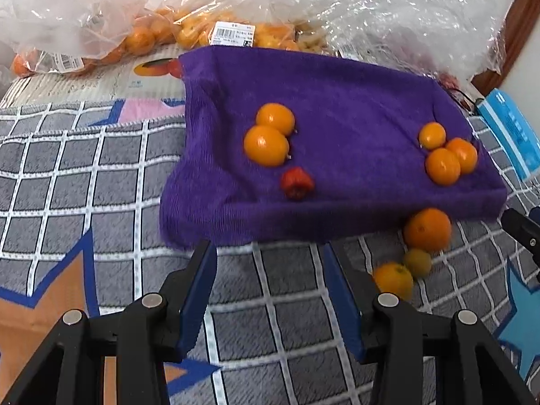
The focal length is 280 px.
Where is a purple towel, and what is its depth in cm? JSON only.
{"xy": [342, 98], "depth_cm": 31.8}
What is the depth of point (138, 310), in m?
0.068
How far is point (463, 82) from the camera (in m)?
0.428
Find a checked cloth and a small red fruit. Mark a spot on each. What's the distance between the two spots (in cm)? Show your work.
Checked cloth: at (61, 179), depth ≈ 18.7 cm
Small red fruit: at (297, 182), depth ≈ 20.4 cm
Difference in the image plane ≈ 19.5 cm
Depth difference = 20.4 − 18.7 = 1.7 cm
Distance = √(difference in the image plane² + depth difference²) = √(19.5² + 1.7²) = 19.6 cm
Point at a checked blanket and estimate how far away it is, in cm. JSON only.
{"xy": [93, 179], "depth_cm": 19.3}
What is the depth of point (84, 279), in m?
0.145
